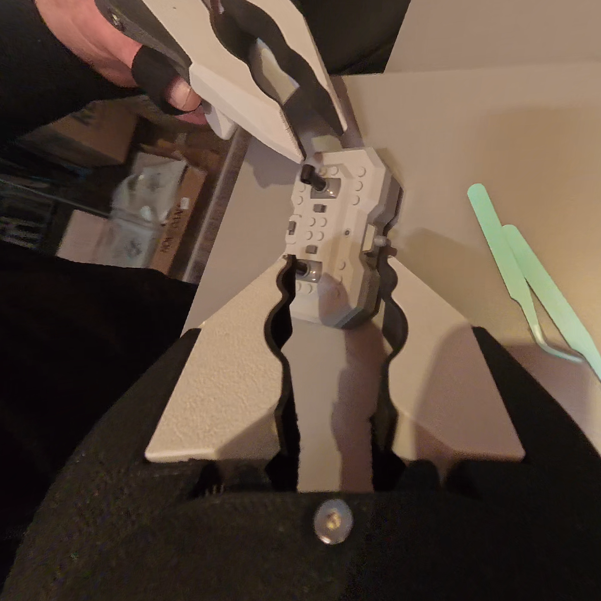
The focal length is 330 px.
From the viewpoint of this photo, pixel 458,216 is 17 cm away.
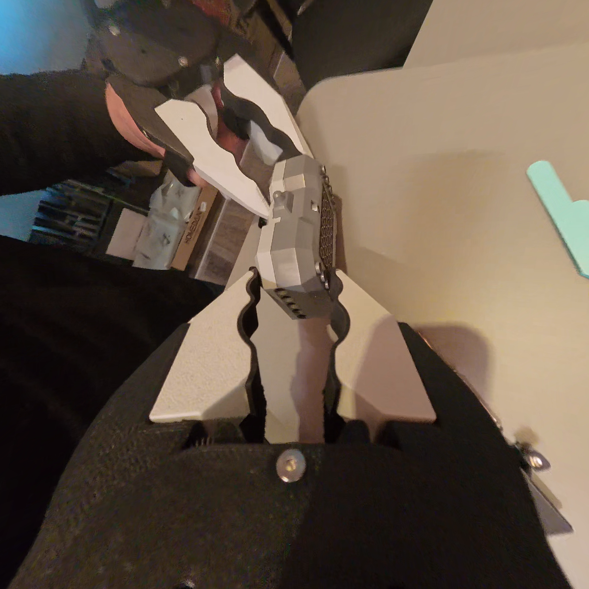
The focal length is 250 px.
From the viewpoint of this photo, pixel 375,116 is 20 cm away.
